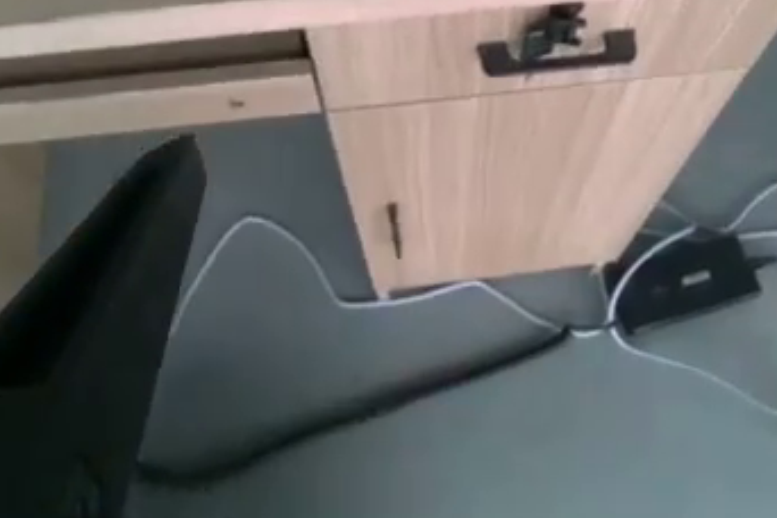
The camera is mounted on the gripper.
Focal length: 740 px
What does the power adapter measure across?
10.6cm.
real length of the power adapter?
20.2cm.
